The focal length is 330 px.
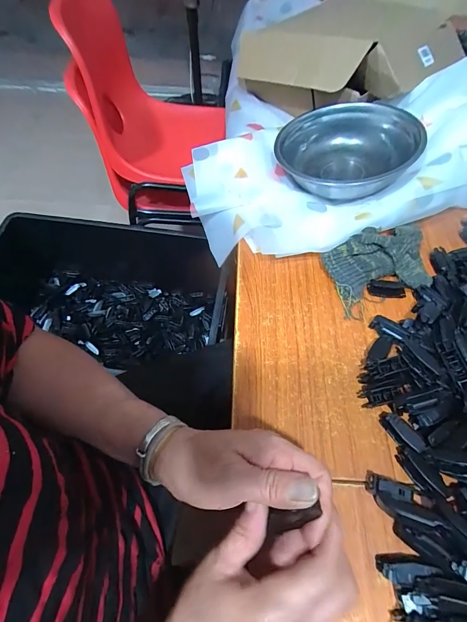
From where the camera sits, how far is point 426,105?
516mm

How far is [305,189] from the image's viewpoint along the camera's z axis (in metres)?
0.482

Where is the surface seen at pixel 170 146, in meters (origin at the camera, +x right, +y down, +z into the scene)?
(-0.222, -0.574, 1.154)

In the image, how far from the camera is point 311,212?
47.5 cm

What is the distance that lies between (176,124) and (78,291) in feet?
1.954

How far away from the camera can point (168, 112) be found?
0.969 m

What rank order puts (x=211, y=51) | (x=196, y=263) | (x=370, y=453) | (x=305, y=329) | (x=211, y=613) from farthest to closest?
(x=211, y=51) → (x=196, y=263) → (x=305, y=329) → (x=370, y=453) → (x=211, y=613)

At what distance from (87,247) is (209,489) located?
0.852m

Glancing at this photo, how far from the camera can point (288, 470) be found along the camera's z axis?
229mm

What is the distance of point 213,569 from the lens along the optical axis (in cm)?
21.6

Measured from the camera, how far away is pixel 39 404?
11.08 inches

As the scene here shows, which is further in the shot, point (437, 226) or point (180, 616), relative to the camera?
point (437, 226)

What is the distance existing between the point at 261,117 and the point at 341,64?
278 millimetres

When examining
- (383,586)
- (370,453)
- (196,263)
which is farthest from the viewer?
(196,263)

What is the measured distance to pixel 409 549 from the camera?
282 millimetres

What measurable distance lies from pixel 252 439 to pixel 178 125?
3.464ft

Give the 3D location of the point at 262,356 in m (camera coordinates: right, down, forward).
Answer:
(0.033, 0.052, 0.376)

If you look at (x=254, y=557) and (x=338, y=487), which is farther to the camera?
(x=338, y=487)

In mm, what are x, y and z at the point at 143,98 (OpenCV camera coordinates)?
(-257, -605, 945)

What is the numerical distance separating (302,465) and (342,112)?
52.6cm

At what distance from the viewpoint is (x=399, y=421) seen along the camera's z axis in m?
0.327

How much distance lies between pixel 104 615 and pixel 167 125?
115.0 centimetres

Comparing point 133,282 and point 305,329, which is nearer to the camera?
point 305,329
